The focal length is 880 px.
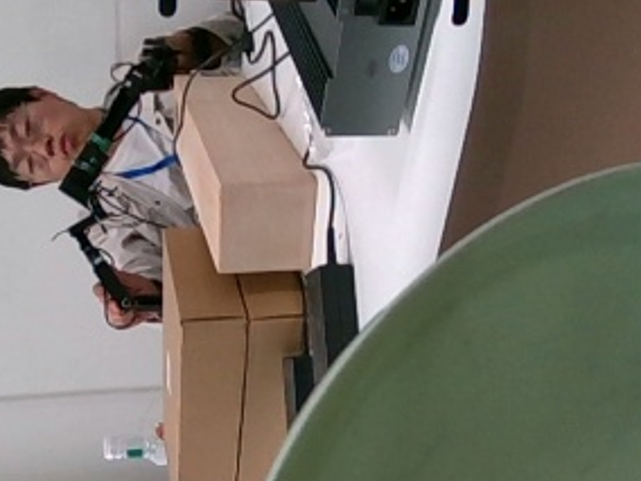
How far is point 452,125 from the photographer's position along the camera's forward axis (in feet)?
1.679

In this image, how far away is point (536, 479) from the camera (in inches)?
6.95

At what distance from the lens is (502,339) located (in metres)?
0.166

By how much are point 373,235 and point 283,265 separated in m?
0.206

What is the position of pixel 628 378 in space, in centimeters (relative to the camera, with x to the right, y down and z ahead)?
(6.2, 2.8, 17.8)

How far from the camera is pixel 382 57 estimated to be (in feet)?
1.822

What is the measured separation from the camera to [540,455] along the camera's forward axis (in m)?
0.176

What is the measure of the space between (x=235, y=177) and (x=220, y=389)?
216 millimetres

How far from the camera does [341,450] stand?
156 mm

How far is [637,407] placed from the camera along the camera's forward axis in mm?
180

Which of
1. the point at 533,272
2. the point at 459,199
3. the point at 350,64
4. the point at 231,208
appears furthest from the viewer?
the point at 231,208

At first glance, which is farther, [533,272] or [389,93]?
[389,93]

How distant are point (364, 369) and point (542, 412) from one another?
44 mm

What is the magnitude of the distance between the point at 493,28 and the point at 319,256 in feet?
1.317

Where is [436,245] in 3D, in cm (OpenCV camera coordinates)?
(7.0, 0.4, 53.7)

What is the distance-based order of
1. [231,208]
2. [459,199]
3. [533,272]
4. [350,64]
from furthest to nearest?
[231,208] → [350,64] → [459,199] → [533,272]

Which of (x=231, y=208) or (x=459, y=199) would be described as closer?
(x=459, y=199)

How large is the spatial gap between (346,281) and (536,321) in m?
0.558

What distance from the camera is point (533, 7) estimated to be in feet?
1.367

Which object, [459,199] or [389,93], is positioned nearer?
[459,199]

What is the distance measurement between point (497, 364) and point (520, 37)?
0.295 m

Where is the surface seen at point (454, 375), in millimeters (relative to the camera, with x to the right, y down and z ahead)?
(25, 26, 164)

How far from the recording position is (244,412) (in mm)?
893
